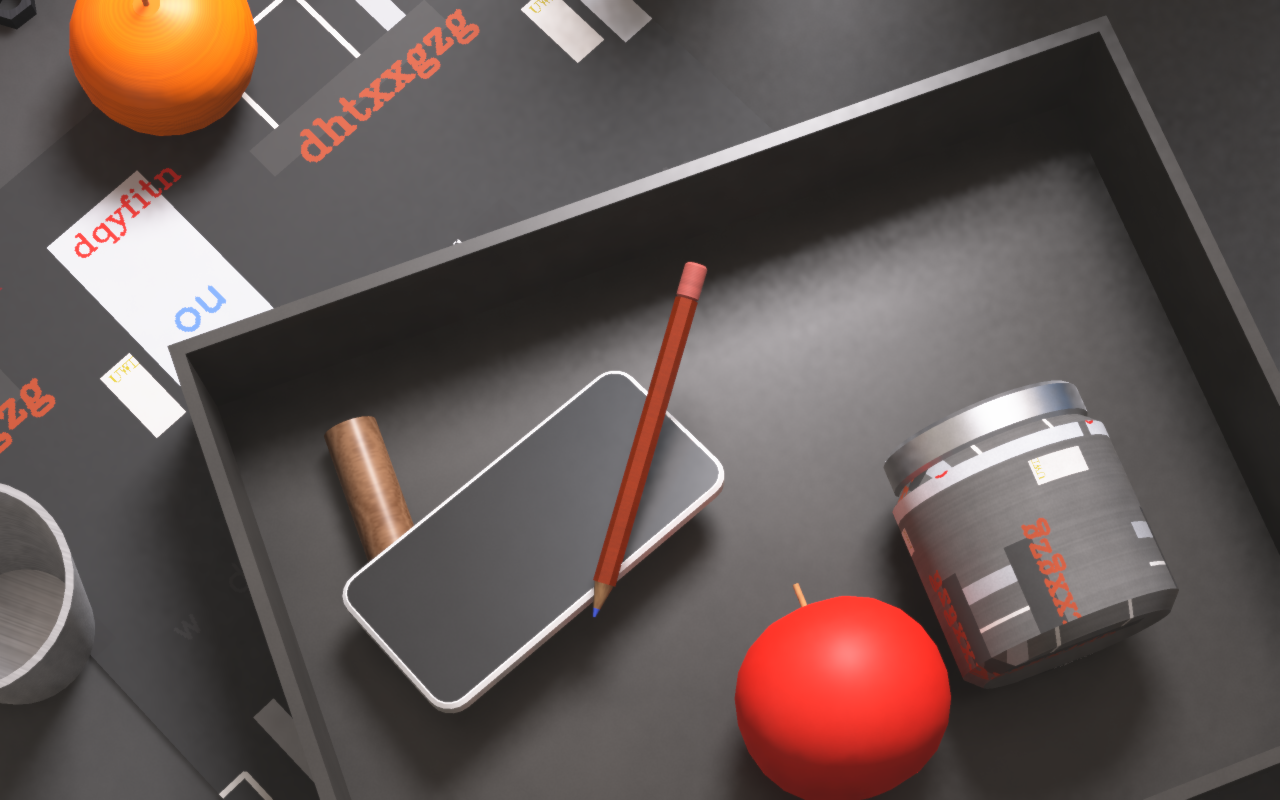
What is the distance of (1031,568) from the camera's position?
84.5 centimetres

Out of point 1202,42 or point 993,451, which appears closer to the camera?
point 993,451

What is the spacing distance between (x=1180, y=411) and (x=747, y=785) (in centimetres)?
24.1

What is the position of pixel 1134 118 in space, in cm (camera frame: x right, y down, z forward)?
(20.0, -11.4, 92.2)

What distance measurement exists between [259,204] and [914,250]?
283mm

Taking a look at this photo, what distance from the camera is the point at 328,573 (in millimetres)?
933

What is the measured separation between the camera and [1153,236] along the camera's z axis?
948mm

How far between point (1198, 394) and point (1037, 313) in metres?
0.075

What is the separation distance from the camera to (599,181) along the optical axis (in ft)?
3.236

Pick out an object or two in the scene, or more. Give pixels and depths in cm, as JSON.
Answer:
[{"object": "phone", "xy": [525, 544], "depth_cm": 90.3}, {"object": "cylinder", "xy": [369, 483], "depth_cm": 92.1}]

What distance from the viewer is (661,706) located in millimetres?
917

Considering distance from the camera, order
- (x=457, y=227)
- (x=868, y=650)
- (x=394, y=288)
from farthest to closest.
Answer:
(x=457, y=227), (x=394, y=288), (x=868, y=650)

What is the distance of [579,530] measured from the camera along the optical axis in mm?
904

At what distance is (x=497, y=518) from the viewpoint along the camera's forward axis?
910 mm

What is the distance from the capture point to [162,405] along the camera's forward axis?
95.6cm

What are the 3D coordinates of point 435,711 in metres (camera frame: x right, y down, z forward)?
(-0.082, 0.125, 0.917)

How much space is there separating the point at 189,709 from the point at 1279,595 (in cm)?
44.6

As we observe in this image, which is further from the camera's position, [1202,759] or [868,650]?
[1202,759]
